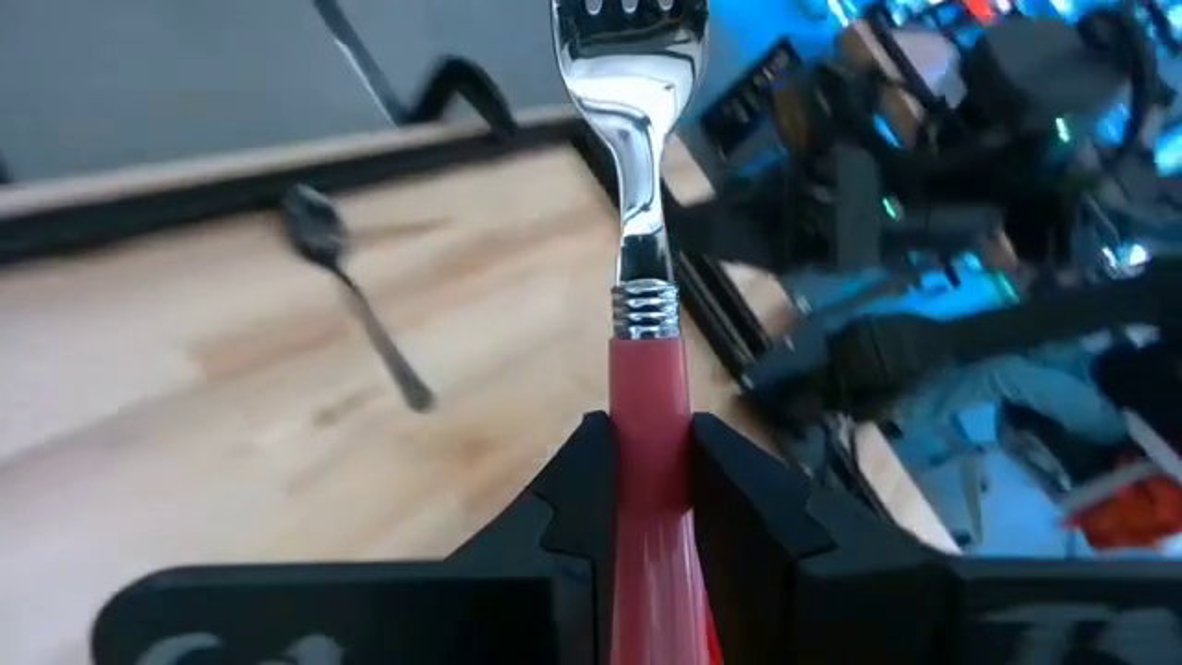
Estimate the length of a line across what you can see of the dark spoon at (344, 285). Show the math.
Real span ≈ 16.6 cm
Endpoints: (294, 188), (408, 406)
Apparent span = √((408 − 294)² + (406 − 188)²) = 246 px
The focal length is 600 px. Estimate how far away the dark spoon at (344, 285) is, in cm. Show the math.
Distance = focal length × real span ÷ apparent span = 600 × 16.6 ÷ 246 = 40.5 cm
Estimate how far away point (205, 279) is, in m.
0.362
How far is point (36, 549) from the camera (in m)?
0.271
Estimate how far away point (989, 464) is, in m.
2.815
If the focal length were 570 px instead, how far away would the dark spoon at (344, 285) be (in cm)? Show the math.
Distance = focal length × real span ÷ apparent span = 570 × 16.6 ÷ 246 = 38.5 cm
